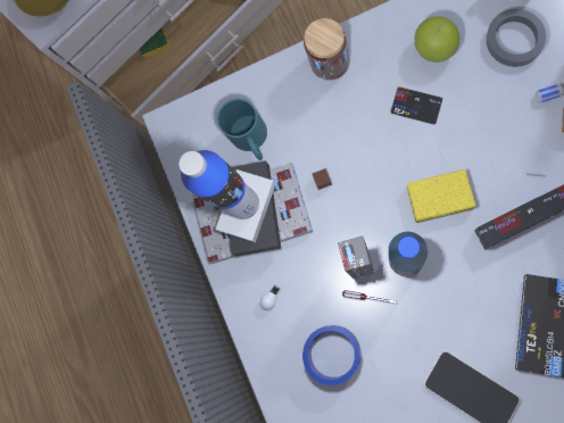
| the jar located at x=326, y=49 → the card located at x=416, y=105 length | 8.0 inches |
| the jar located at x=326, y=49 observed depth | 41.7 inches |
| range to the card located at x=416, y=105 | 44.7 inches |
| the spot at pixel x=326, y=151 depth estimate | 45.3 inches |
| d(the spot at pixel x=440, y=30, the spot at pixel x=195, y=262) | 24.5 inches |
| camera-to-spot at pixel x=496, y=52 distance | 43.4 inches |
